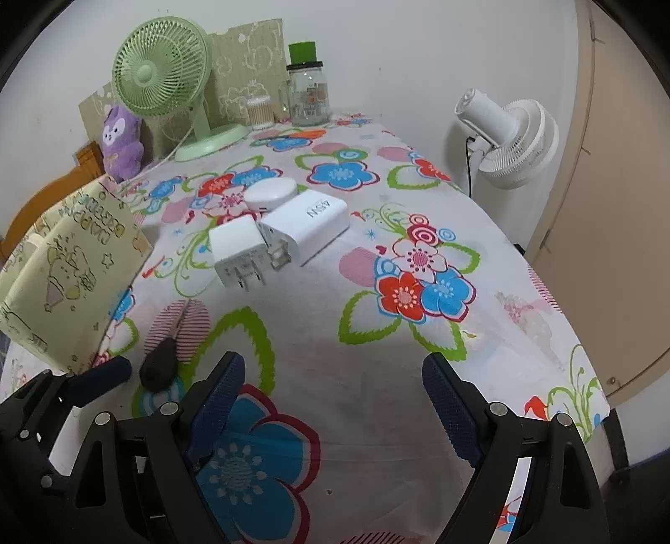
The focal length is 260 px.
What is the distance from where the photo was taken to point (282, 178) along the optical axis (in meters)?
0.243

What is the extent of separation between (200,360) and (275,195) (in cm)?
15.8

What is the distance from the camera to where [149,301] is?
0.174 meters

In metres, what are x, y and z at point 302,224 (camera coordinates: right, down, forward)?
(-0.021, -0.043, 0.174)

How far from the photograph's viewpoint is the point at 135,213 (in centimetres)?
28.7

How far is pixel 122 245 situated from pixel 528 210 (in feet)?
4.390

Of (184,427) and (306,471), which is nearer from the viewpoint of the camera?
(184,427)

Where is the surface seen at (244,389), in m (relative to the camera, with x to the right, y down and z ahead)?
(-0.048, 0.056, 0.127)

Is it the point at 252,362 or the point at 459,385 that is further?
the point at 252,362

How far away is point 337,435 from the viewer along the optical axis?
108 mm

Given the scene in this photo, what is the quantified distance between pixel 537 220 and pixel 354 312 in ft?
4.328

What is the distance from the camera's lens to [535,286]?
0.153 m

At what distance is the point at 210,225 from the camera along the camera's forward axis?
0.231 m

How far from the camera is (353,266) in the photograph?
17.9 cm

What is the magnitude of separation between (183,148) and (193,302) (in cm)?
44.5

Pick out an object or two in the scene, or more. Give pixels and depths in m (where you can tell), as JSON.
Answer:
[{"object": "beige door", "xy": [619, 167]}, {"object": "purple plush toy", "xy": [121, 140]}, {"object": "green desk fan", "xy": [163, 78]}, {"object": "flat round white puck", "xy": [269, 195], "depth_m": 0.225}, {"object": "white standing fan", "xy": [508, 137], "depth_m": 0.444}]

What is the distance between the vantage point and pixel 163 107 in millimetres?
302

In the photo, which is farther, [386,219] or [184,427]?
[386,219]
